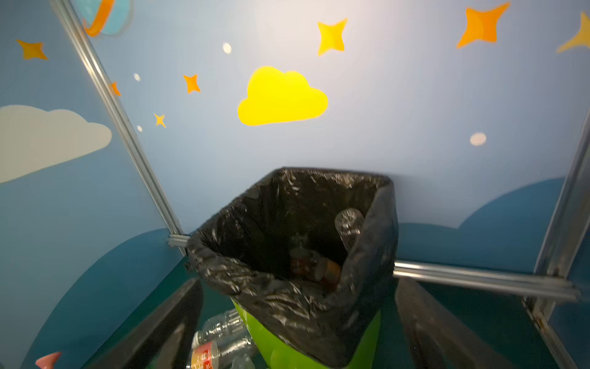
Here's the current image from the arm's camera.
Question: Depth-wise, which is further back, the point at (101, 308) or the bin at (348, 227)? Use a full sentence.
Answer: Of the point at (101, 308) and the bin at (348, 227), the one with the larger depth is the point at (101, 308).

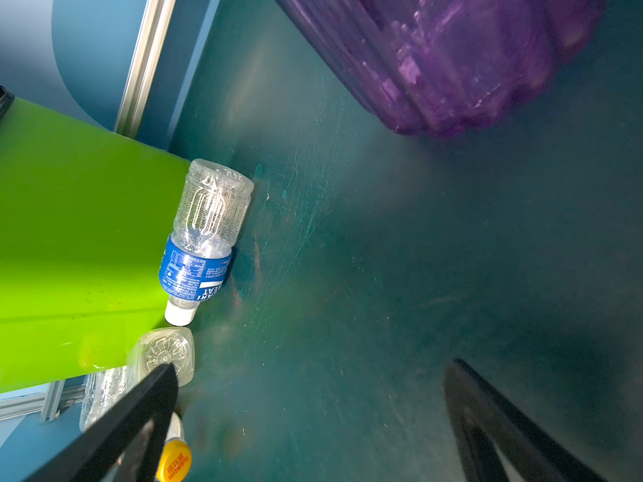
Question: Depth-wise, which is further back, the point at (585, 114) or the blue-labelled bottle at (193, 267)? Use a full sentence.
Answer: Of the point at (585, 114) and the blue-labelled bottle at (193, 267), the one with the larger depth is the blue-labelled bottle at (193, 267).

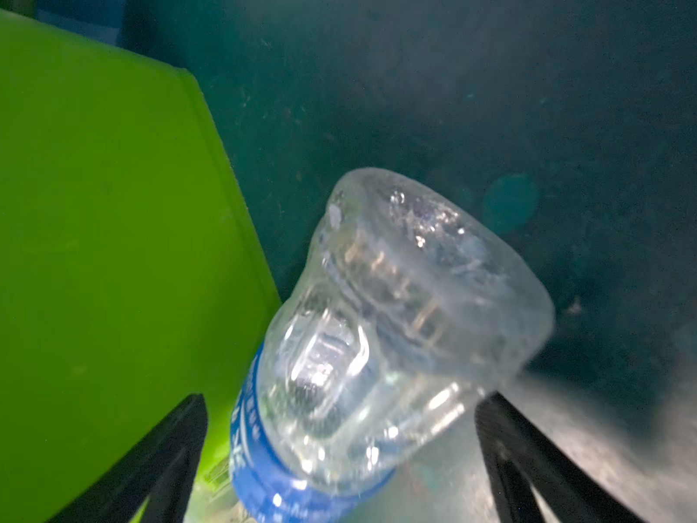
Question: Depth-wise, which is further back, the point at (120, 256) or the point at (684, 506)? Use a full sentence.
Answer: Of the point at (120, 256) and the point at (684, 506), the one with the larger depth is the point at (120, 256).

